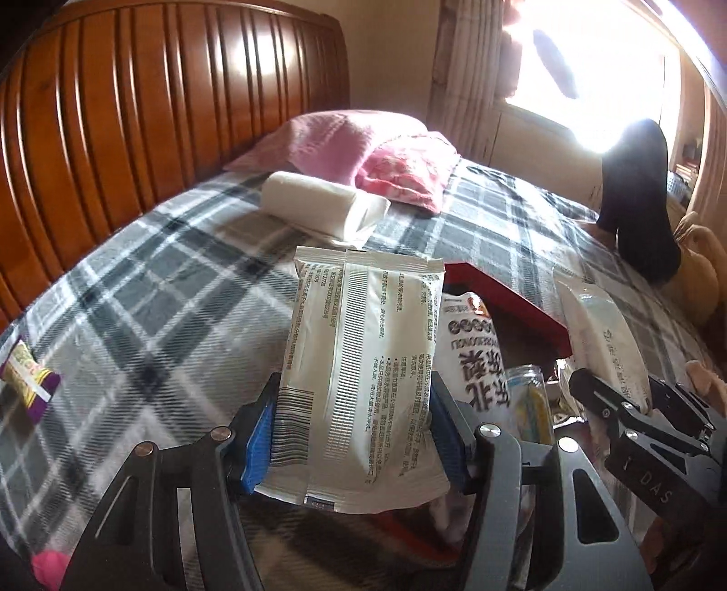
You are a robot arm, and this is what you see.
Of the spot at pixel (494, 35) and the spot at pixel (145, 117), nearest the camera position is the spot at pixel (145, 117).
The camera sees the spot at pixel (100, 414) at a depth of 8.2 inches.
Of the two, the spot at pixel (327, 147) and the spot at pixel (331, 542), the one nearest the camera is the spot at pixel (331, 542).
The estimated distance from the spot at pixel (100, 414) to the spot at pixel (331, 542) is 9.1 inches.
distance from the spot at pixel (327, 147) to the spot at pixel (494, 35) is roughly 47.3 inches
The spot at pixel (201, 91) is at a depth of 18.9 inches.
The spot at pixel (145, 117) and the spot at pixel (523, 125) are 59.0 inches apart.
